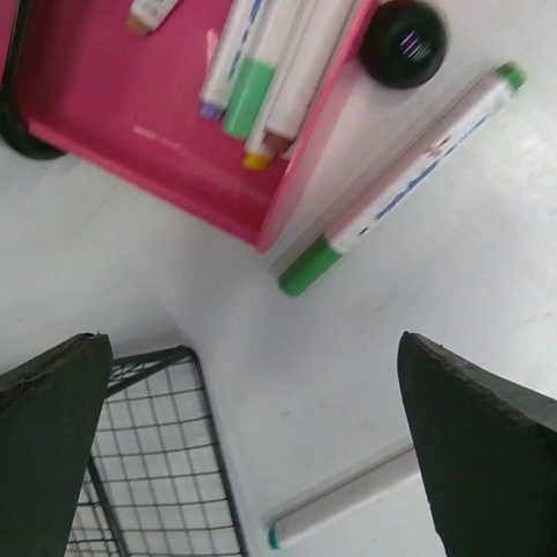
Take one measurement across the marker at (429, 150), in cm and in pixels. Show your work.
Physical size ~ 12.3 cm
Edges: (282, 290), (518, 67)
Size in the image = sqrt((518 - 282)**2 + (290 - 67)**2) = 325 px
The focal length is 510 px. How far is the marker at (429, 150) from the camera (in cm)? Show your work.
Depth = focal length * physical size / size in the image = 510 * 12.3 / 325 = 19.3 cm
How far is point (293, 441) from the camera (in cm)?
24.7
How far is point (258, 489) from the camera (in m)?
0.260
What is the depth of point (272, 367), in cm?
24.3
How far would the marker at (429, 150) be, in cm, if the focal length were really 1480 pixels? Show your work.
Depth = focal length * physical size / size in the image = 1480 * 12.3 / 325 = 56.0 cm
